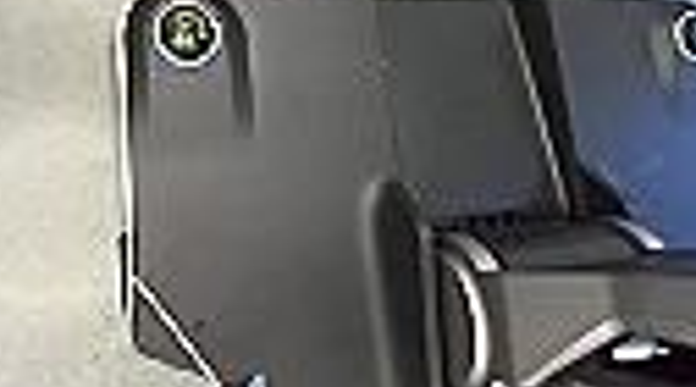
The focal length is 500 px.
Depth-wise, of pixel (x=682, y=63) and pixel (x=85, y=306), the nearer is pixel (x=682, y=63).
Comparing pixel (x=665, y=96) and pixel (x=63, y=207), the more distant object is pixel (x=63, y=207).
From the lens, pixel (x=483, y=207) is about 49.3 cm away.
